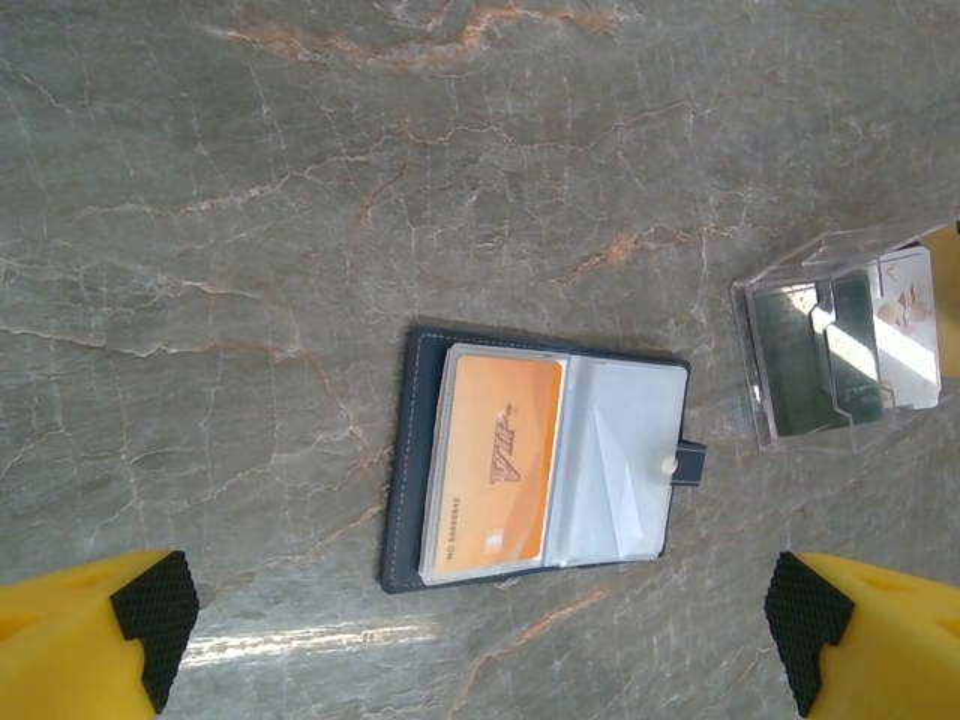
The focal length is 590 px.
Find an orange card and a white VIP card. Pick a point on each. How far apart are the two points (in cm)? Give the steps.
Orange card: at (504, 408), depth ≈ 23.9 cm
White VIP card: at (902, 278), depth ≈ 31.2 cm
Offset in the image plane ≈ 22.6 cm
Depth offset = 31.2 - 23.9 = 7.3 cm
Total distance = √(offset in the image plane² + depth offset²) = √(22.6² + 7.3²) = 23.7 cm
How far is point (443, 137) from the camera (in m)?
0.225
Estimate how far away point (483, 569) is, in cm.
24.2
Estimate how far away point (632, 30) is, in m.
0.268
